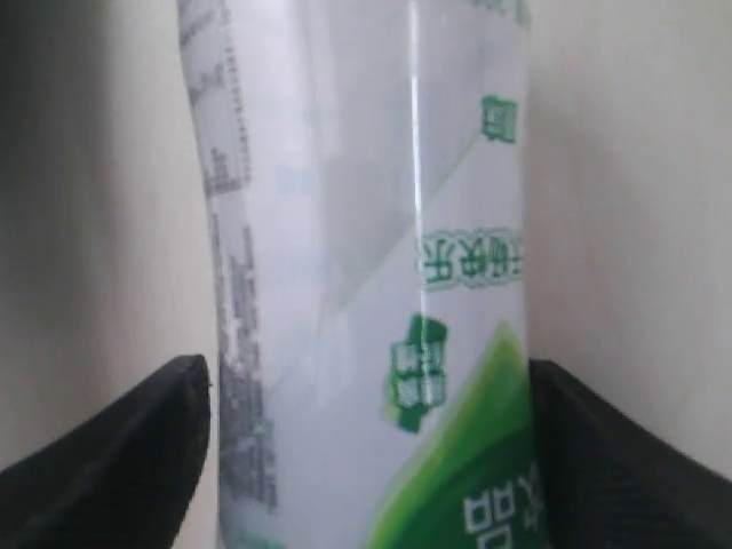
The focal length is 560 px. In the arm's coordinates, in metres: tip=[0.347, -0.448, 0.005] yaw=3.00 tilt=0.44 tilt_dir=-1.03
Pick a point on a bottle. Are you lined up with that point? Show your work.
Bottle: at (366, 287)
Going straight down, the gripper lands at: (371, 398)
Offset right in the image ≈ 0.010 m
Offset up in the image ≈ 0.027 m
Image right, in the arm's axes = (cos(yaw), sin(yaw)) = (cos(3.00), sin(3.00)) = (-0.990, 0.141)
Image up, in the arm's axes = (-sin(yaw), cos(yaw)) = (-0.141, -0.990)
Move = offset right × image right + offset up × image up = 0.010 × (-0.990, 0.141) + 0.027 × (-0.141, -0.990) = (-0.014, -0.025) m
Target = tip + move = (0.347, -0.448) + (-0.014, -0.025) = (0.333, -0.473) m
Distance to move = √((-0.014)² + (-0.025)²) = 0.029 m
Lined up (within 0.02 m)? 0.029 ≥ 0.02, so no
